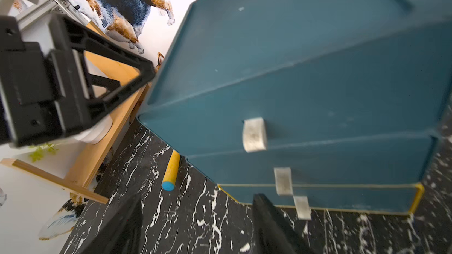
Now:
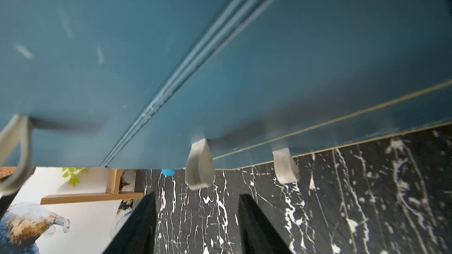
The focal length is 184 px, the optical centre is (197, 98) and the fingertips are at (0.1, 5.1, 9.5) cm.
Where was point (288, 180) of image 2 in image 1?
[305, 217]
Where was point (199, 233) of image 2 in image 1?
[183, 252]
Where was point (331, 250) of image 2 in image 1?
out of view
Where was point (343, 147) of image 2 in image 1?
[332, 210]
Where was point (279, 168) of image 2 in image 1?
[300, 207]
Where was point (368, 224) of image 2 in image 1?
out of view
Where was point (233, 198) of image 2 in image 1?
[232, 226]
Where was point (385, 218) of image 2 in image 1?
out of view
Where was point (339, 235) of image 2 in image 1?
out of view
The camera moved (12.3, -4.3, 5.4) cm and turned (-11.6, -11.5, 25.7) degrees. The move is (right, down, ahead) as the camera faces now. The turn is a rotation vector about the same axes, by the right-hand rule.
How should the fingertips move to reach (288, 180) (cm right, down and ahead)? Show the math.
Match in image 1: (305, 217)
Lens distortion: small
Corrected for the turn = (305, 217) rotated by (11.6, 11.5, -25.7) degrees = (388, 117)
Shift in x = 388 − 288 = 100 px
Pixels from centre = 388 − 197 = 191 px
Depth = (focal length × move right − pixels from centre × move ahead) ÷ shift = (184 × 12.3 − 191 × 5.4) ÷ 100 = (2263.2 − 1031.4) ÷ 100 = 1231.8 ÷ 100 = 12.3 cm
Right of the camera ≈ 6.1 cm
Down from the camera ≈ 5.1 cm
Offset = (right, down, depth) − fingertips = (6.1, 5.1, 12.3) − (0.1, 5.1, 9.5) = (6.0, 0.0, 2.8) cm
If I closed now, would that point be between the fingertips? no
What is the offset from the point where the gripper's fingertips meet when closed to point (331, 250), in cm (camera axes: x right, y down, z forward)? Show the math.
Match in image 1: out of view, so can't triangulate
Depth by eye ≈ 13.6 cm
Right of the camera ≈ 9.9 cm
Down from the camera ≈ 10.5 cm
Offset = (right, down, depth) − fingertips = (9.9, 10.5, 13.6) − (0.1, 5.1, 9.5) = (9.8, 5.4, 4.1) cm
If I closed now, would that point be between the fingertips? no
